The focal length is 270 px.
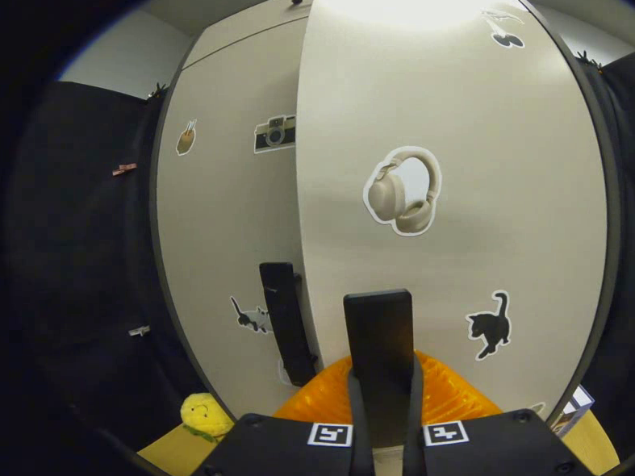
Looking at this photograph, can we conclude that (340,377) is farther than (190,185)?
No

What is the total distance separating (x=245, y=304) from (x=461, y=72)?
11.89 inches

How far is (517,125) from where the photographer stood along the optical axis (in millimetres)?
108

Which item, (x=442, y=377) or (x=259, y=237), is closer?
(x=442, y=377)

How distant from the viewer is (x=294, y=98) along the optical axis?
0.725 ft

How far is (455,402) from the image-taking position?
71mm

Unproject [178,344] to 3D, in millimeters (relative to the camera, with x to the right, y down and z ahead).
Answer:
(-244, 189, 349)

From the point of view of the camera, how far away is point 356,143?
0.13m

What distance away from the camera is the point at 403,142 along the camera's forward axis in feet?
0.42

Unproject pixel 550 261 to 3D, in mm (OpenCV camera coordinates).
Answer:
(148, 18, 116)

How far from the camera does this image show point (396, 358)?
4.28 inches

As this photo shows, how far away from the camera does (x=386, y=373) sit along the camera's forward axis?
0.366 feet

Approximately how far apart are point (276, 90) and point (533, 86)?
0.23 meters

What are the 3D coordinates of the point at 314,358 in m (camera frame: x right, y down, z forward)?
(-0.010, 0.130, 0.224)

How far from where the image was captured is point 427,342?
0.14 m

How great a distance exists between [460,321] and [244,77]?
344 mm

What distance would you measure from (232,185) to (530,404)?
0.40 m

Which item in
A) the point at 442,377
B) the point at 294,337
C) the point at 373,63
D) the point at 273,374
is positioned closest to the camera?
the point at 442,377

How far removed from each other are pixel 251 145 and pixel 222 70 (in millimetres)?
157

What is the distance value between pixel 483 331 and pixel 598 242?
12.0cm

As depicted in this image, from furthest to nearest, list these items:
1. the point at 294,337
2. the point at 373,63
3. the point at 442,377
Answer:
the point at 294,337, the point at 373,63, the point at 442,377

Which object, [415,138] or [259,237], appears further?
[259,237]

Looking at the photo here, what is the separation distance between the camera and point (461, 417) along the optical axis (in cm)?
6.2
